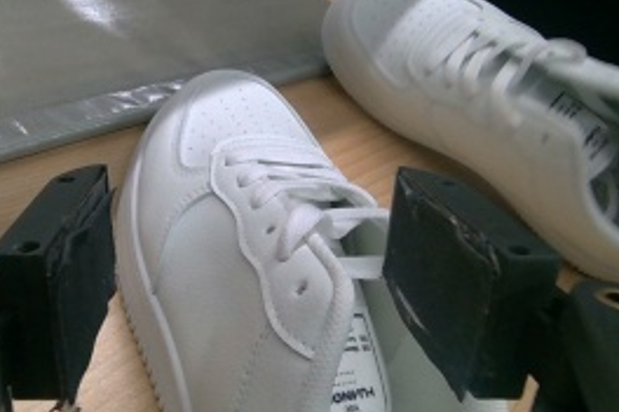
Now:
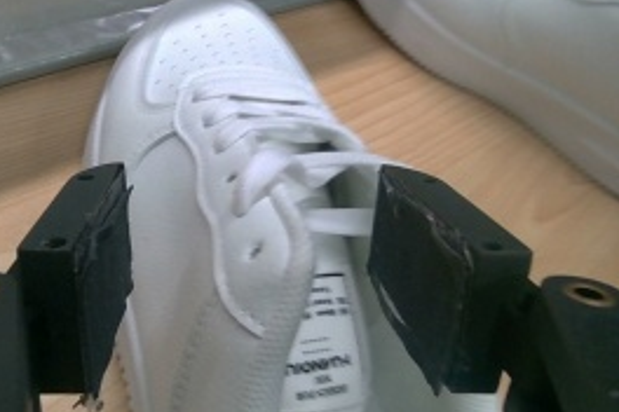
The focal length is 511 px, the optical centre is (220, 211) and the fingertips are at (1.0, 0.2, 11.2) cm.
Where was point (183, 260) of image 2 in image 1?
[231, 301]
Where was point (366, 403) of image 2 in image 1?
out of view
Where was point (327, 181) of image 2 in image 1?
[346, 233]
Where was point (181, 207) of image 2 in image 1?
[225, 255]
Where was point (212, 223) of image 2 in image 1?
[257, 268]
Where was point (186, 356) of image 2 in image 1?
[241, 383]
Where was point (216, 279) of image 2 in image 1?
[268, 314]
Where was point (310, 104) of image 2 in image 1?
[326, 167]
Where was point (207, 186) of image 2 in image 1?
[248, 237]
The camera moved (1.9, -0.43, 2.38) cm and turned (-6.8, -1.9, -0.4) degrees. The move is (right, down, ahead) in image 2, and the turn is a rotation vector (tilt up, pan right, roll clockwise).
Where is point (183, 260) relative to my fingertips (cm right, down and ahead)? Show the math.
Match in image 1: (231, 301)
Lens distortion: small
Without the rotation = (231, 301) rotated by (6.8, 1.9, 0.4) degrees = (247, 240)
Disparity in x = 247 - 183 = 64 px
Pixels from centre = 247 - 220 = 27 px
Depth = (focal length * move right - pixels from centre * move ahead) / disparity = (511 * 1.9 - 27 * 2.38) / 64 = (970.9 - 64.26) / 64 = 906.64 / 64 = 14.2 cm
Right of the camera = (x - centre x) * depth / focal length = (183 - 220) * 14.2 / 511 = -1.0 cm
Down from the camera = (y - centre y) * depth / focal length = (260 - 211) * 14.2 / 511 = 1.4 cm
From the fingertips = (right, down, depth) - fingertips = (-1.0, 1.4, 14.2) - (1.0, 0.2, 11.2) = (-2.0, 1.2, 3.0) cm
Between the fingers? no
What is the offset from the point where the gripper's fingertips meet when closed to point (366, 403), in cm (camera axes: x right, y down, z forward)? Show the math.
Match in image 1: out of view, so can't triangulate
Estimated depth: about 17.0 cm
Right of the camera = (x - centre x) * depth / focal length = (366 - 220) * 17.0 / 511 = 4.9 cm
Down from the camera = (y - centre y) * depth / focal length = (403 - 211) * 17.0 / 511 = 6.4 cm
From the fingertips = (right, down, depth) - fingertips = (4.9, 6.4, 17.0) - (1.0, 0.2, 11.2) = (3.9, 6.2, 5.8) cm
Between the fingers? no
